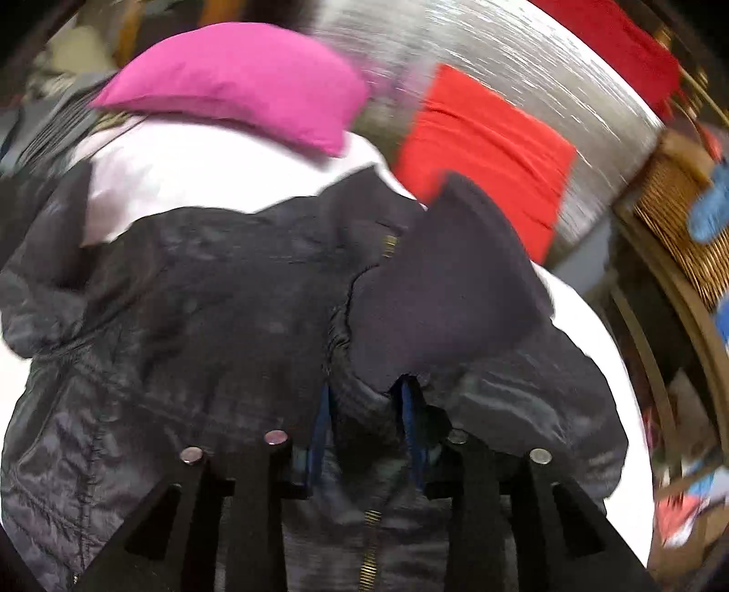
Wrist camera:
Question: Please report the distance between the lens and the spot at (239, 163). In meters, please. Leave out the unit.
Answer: 0.295

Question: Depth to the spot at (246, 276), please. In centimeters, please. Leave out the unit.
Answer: 19.2

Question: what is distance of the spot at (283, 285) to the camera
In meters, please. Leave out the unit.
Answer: 0.197

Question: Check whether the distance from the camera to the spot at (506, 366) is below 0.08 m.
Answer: No.

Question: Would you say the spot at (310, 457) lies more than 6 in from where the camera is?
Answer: No.

